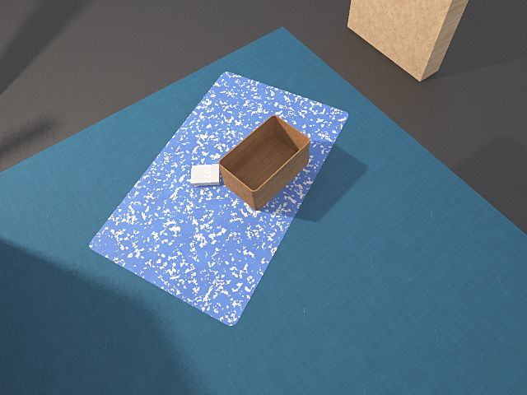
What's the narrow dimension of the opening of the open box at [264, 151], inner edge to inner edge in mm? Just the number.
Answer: 97
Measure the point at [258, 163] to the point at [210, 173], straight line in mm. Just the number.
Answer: 103
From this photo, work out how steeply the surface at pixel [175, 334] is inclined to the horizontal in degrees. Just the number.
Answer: 0
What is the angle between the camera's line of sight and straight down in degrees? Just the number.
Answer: 29
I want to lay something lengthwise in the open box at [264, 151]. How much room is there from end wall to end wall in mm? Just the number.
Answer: 156
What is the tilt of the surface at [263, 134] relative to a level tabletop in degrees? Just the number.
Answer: 90
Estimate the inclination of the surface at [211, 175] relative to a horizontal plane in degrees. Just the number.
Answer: 0
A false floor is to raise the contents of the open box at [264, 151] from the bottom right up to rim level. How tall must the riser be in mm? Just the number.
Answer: 74
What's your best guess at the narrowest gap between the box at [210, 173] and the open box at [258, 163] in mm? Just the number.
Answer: 10
